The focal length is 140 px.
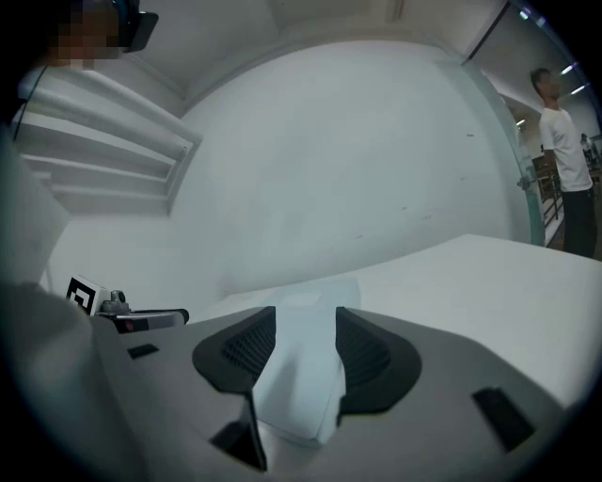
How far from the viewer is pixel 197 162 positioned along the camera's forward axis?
2.632ft

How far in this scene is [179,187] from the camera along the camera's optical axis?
0.851 m

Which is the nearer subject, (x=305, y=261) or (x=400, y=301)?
(x=400, y=301)

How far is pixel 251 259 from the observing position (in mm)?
817

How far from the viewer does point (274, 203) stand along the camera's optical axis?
0.746m

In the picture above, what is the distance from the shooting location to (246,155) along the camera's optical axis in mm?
733

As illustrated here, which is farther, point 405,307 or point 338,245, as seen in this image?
point 338,245

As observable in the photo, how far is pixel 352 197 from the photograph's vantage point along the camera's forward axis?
0.668m

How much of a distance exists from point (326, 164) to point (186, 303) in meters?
1.541

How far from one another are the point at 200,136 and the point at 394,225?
4.516 ft

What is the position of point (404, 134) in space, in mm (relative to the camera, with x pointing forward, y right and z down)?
(563, 551, -569)

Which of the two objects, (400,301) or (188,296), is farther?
(188,296)

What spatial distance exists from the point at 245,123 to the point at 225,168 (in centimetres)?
31.3

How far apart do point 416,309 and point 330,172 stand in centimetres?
65.8

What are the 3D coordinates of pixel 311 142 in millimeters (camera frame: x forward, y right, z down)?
(665, 50, -512)

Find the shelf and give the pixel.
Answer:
[102,152]

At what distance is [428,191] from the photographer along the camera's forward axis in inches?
22.93

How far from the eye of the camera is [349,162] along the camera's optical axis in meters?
0.647
